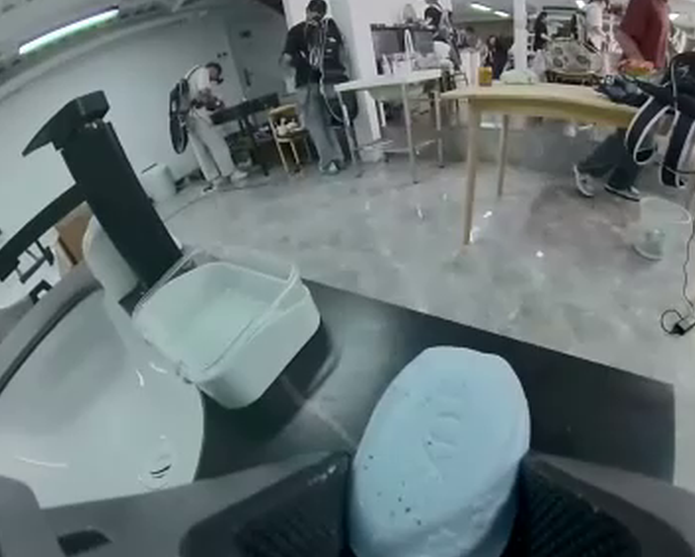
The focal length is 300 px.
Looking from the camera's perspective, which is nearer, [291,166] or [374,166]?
[374,166]

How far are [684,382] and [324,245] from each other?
6.240ft

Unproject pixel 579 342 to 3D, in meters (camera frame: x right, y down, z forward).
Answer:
(0.815, 0.221, 0.815)

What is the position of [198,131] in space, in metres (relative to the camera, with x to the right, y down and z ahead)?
(-1.803, -1.700, 3.364)

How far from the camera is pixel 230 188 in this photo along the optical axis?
11.815 ft

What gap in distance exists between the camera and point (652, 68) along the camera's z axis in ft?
2.485

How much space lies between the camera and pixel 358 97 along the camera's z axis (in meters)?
2.532

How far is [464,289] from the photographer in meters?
1.221

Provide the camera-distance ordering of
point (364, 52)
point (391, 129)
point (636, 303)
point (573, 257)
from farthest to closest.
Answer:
point (391, 129)
point (364, 52)
point (573, 257)
point (636, 303)

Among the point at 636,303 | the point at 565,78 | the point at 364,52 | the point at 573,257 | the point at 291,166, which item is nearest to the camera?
the point at 636,303

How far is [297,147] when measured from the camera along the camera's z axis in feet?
10.530

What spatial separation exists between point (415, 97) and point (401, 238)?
1.259 m

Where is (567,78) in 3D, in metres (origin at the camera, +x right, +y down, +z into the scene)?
(1.695, -1.795, 1.803)

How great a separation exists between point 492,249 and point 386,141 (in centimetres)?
181.7

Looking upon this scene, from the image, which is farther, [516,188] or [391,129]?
[391,129]

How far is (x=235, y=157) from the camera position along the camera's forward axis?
4243mm

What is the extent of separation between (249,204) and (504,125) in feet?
7.595

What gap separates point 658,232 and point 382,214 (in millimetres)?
1646

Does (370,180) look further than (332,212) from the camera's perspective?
Yes

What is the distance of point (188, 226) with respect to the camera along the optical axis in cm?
303.5

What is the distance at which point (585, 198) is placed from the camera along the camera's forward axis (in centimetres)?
153.9

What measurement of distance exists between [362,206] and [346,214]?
0.136 meters

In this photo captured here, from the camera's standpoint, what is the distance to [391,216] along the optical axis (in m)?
1.949
